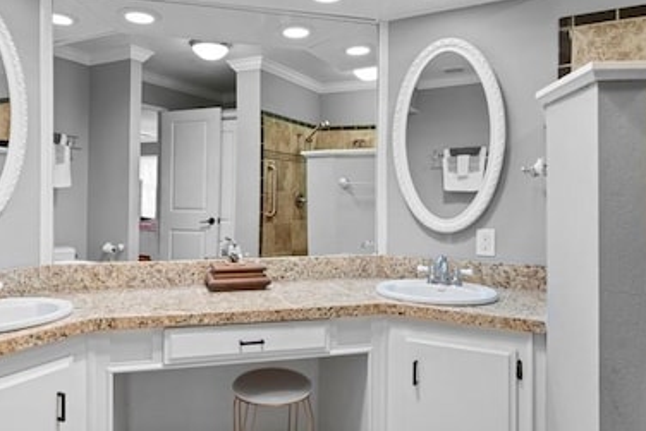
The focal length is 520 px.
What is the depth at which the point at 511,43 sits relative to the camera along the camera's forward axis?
240 cm

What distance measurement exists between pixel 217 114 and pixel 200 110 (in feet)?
0.26

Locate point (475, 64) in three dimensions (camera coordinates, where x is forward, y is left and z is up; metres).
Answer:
(2.44, -0.71, 0.71)

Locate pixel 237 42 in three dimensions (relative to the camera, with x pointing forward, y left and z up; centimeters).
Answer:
(241, 41, 83)

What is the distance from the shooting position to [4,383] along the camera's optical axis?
1469 millimetres

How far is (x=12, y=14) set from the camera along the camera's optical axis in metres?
1.97

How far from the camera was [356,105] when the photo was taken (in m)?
2.59

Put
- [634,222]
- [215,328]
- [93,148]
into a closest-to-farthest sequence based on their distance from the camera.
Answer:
[634,222] < [215,328] < [93,148]

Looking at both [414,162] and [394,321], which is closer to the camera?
[394,321]

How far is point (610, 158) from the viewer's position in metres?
1.45

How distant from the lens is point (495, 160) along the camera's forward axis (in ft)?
7.93

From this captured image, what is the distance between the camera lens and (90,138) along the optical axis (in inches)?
86.4

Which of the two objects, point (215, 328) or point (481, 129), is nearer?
point (215, 328)

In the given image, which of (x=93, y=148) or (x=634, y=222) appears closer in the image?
(x=634, y=222)

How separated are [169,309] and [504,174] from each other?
1.60 m

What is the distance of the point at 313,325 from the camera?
1972mm

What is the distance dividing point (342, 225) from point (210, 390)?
1021mm

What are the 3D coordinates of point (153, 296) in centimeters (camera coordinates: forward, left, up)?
(208, 70, -33)

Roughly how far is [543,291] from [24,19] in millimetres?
2497

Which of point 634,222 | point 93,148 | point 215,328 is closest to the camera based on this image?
point 634,222

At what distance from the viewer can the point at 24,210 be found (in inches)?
80.1

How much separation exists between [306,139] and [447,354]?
3.85ft

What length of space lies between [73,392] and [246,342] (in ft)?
1.95
